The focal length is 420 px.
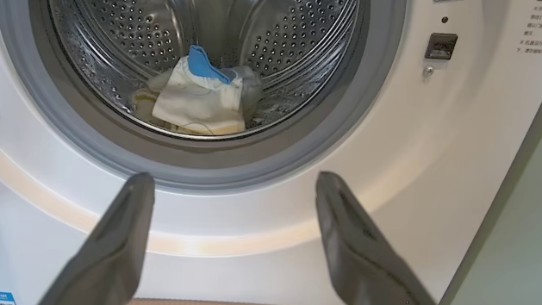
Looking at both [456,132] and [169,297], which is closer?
[456,132]

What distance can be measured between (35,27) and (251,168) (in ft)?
0.76

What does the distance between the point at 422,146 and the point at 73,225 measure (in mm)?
356

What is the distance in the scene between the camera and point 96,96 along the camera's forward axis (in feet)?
1.36

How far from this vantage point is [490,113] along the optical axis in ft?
1.21

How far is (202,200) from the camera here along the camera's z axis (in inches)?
17.34

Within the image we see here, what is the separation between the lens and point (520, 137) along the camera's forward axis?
38.7 cm

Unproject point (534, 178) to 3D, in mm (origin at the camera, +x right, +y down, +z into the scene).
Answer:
(250, 25, 419)

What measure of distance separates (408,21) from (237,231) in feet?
0.90

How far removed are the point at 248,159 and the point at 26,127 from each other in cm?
21.3

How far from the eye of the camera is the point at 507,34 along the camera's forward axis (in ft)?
1.07

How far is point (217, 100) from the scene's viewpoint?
55.4 cm

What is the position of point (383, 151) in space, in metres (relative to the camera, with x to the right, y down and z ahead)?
(0.105, -0.001, 0.408)

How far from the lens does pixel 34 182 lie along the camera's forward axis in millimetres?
409

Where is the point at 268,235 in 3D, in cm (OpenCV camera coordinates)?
(-0.4, 9.1, 46.7)

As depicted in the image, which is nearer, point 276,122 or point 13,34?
point 13,34

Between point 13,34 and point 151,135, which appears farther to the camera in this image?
point 151,135

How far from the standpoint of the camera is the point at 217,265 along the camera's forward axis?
0.48 m

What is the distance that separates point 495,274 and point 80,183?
468 mm

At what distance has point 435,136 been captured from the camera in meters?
0.39

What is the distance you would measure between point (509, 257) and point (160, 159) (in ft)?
1.29
